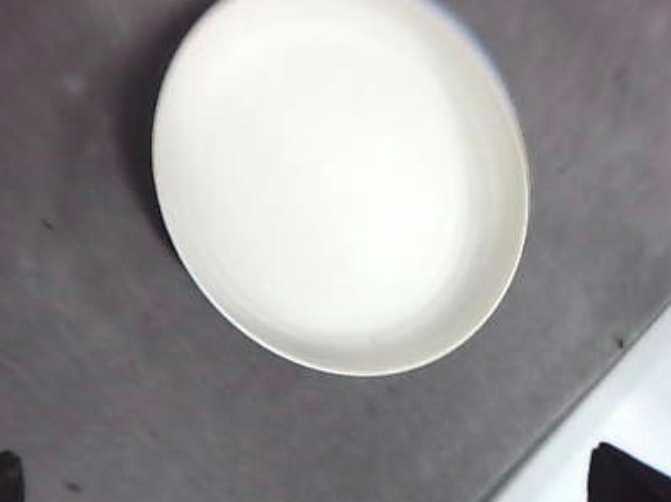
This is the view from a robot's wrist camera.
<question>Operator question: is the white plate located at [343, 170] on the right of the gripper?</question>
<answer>Yes.</answer>
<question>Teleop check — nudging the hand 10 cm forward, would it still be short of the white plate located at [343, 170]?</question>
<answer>Yes.</answer>
